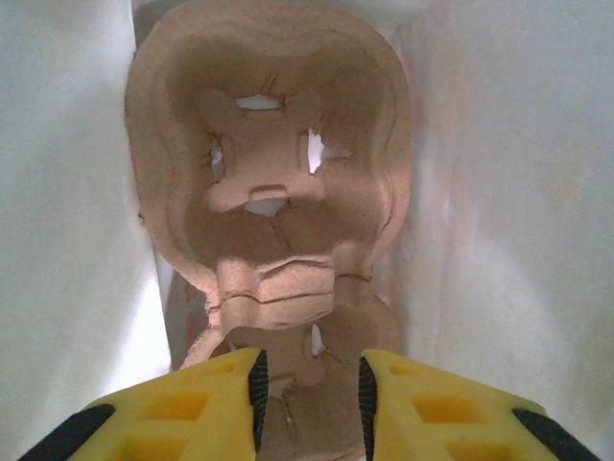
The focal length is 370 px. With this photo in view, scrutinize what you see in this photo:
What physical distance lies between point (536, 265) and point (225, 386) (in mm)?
216

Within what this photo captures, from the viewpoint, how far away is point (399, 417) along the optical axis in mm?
59

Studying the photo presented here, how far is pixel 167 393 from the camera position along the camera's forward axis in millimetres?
69

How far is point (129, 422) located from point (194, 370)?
0.019m

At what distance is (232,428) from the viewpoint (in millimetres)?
61

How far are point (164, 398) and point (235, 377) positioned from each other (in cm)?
1.3

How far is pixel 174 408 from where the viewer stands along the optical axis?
0.069 m

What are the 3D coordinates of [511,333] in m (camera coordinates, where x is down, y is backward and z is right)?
(0.064, -0.229, 0.127)

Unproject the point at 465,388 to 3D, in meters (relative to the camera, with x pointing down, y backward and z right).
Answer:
(0.029, -0.068, 0.029)

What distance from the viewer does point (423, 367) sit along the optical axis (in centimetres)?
7.7

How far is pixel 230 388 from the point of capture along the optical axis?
0.226ft

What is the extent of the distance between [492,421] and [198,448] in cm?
4.5

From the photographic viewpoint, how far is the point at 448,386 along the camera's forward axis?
2.73 inches

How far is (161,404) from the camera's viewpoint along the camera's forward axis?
67mm
